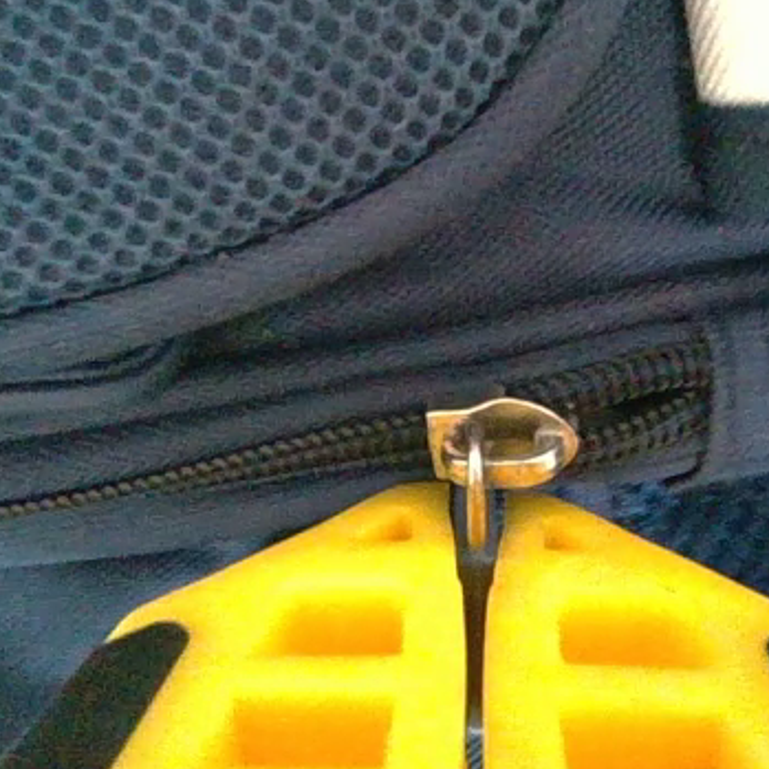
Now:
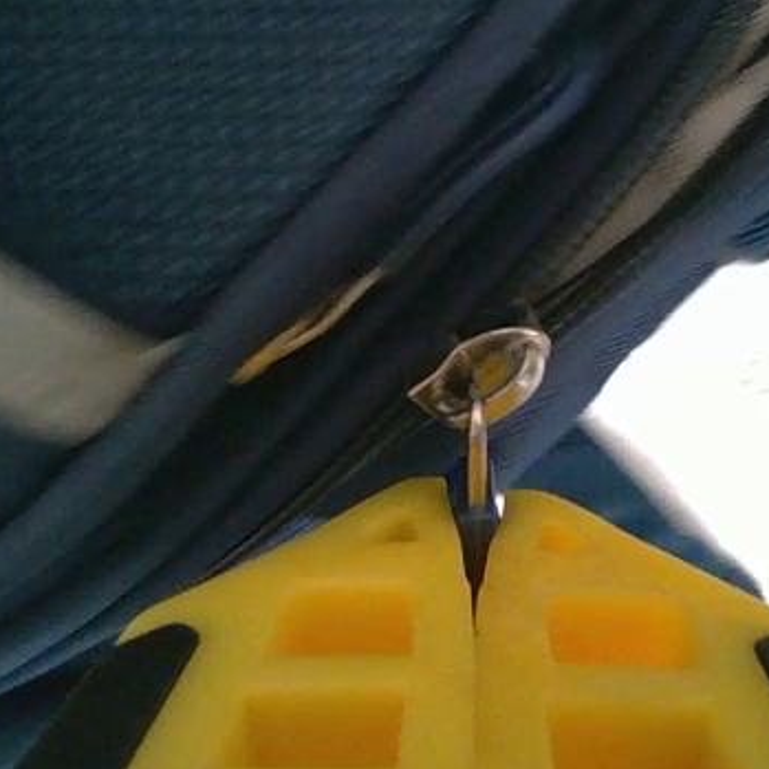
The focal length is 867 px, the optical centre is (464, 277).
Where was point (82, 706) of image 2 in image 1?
on the gripper
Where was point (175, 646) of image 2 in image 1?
on the gripper
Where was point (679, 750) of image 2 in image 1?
on the gripper
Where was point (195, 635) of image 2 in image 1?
on the gripper
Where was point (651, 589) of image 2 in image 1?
on the gripper
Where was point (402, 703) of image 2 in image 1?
on the gripper
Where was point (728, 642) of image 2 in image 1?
on the gripper
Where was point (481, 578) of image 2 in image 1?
on the gripper
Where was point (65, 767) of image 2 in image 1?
on the gripper
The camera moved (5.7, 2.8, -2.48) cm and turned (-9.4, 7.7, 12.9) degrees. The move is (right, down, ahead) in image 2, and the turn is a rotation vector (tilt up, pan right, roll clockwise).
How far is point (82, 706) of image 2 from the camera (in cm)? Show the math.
Match in image 1: it moves with the camera, so can't triangulate
Depth ≈ 5.5 cm
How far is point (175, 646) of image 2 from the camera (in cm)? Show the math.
Match in image 1: it moves with the camera, so can't triangulate
Depth ≈ 6.2 cm
